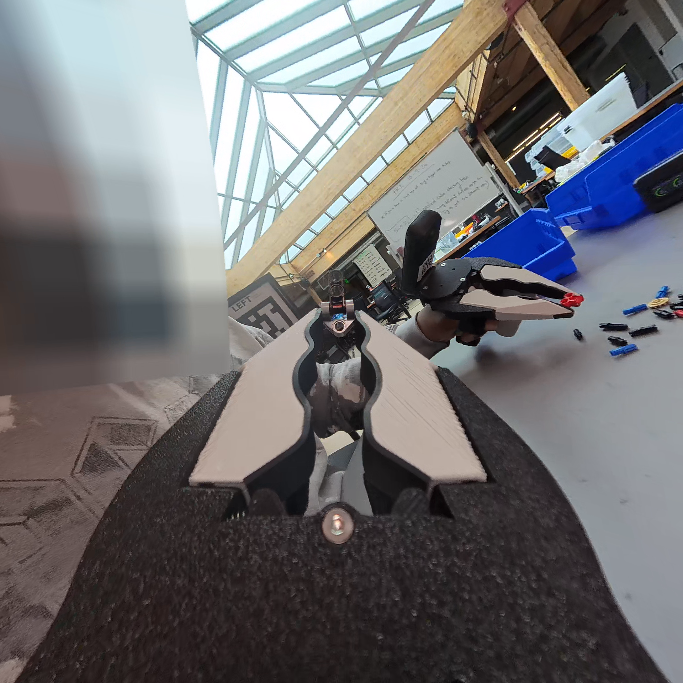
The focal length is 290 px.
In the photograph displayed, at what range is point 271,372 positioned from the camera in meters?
0.094

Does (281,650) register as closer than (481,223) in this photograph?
Yes

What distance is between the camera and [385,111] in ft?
16.078

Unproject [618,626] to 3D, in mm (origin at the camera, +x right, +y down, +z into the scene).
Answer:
(42, 44, 44)

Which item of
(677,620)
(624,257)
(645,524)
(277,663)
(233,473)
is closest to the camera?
(277,663)

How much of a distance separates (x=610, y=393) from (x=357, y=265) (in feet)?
8.336

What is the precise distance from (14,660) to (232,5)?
672.8cm

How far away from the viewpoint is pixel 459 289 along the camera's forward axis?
340mm

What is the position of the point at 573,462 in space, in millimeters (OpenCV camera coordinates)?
(142, 74, 175)

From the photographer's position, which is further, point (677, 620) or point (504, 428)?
point (677, 620)

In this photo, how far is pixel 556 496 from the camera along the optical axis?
60 millimetres

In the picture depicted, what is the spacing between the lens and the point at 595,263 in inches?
16.42

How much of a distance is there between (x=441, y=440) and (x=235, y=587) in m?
0.051

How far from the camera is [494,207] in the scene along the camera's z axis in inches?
137.36

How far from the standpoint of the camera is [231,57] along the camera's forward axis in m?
4.964

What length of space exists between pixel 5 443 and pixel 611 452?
0.374 metres

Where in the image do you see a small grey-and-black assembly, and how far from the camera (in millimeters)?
[337, 314], 145 millimeters

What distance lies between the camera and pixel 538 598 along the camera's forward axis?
43 mm
